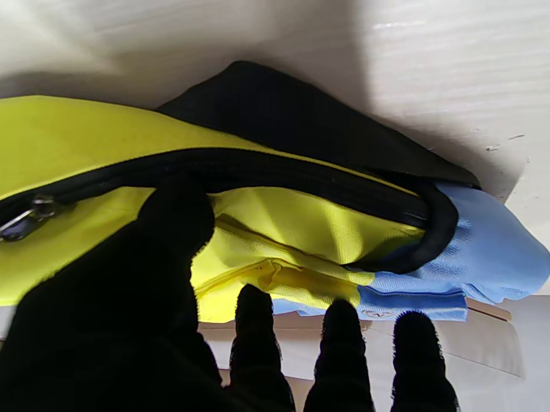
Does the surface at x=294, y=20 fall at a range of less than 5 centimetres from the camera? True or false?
False
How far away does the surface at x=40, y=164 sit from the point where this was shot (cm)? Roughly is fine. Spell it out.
Eleven centimetres
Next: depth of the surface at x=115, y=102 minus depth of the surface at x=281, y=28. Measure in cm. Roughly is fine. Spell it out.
Four centimetres
